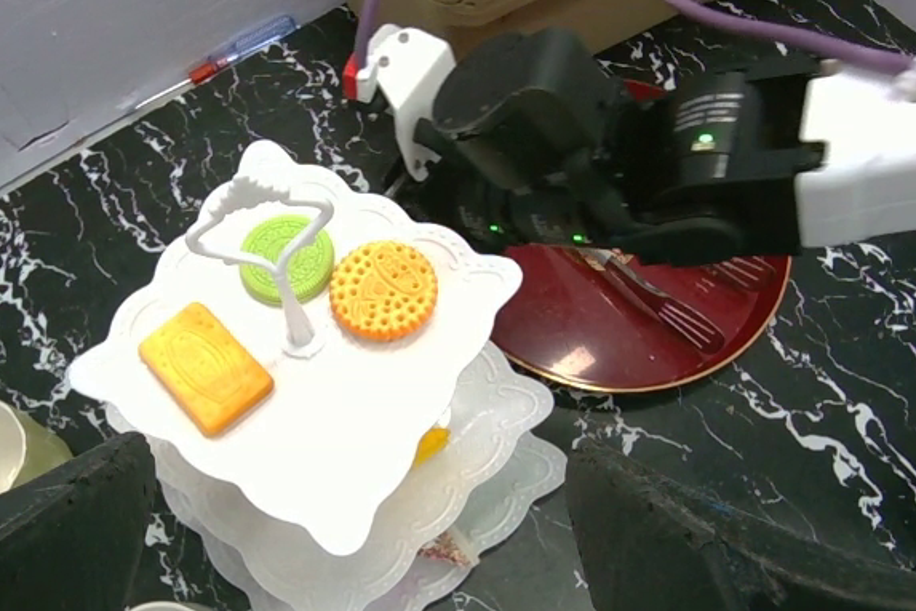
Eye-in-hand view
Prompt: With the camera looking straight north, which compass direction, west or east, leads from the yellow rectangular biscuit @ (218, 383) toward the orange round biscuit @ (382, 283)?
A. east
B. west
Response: A

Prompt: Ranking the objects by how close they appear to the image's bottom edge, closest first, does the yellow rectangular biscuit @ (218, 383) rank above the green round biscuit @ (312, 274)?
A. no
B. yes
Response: B

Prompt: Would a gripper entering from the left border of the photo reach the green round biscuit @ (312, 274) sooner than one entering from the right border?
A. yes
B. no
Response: A

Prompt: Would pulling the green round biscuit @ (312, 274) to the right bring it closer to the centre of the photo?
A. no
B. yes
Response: B

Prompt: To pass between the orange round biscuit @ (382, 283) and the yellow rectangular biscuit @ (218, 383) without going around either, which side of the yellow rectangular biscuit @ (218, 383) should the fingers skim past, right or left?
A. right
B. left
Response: A

